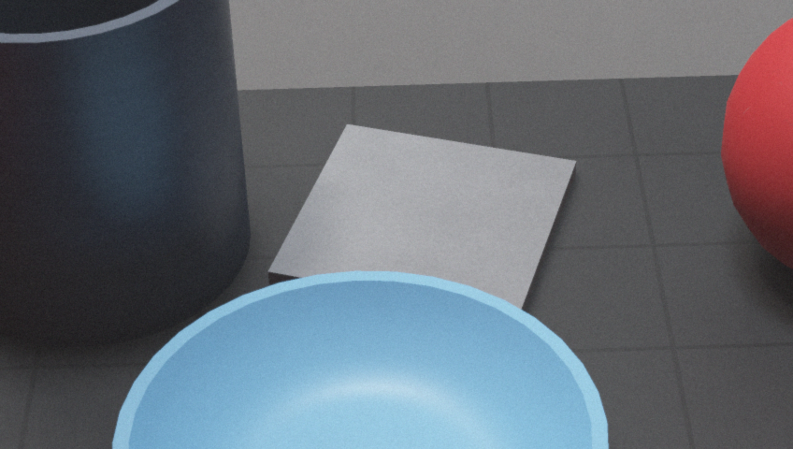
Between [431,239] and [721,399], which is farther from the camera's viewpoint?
[431,239]

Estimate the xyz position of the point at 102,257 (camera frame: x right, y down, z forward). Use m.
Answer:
(-0.061, 0.007, 0.393)

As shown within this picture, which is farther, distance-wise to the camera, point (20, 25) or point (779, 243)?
point (20, 25)

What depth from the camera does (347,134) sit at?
459 mm

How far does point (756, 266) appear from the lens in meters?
0.42

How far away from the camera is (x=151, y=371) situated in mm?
372

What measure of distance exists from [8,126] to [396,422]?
9.7 centimetres

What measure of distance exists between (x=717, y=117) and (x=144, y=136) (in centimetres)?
15.6

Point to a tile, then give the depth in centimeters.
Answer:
(429,212), 43.5 centimeters

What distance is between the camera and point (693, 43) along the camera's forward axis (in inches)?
33.17

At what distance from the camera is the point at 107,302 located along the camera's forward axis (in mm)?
401

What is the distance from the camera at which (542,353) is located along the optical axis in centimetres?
37.7

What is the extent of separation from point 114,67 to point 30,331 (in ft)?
0.23

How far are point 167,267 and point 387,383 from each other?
2.11 inches

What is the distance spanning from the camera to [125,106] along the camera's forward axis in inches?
14.69

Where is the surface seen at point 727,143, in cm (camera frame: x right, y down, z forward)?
(7.0, -1.7, 40.5)

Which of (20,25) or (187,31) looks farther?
(20,25)

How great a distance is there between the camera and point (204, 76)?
385 millimetres
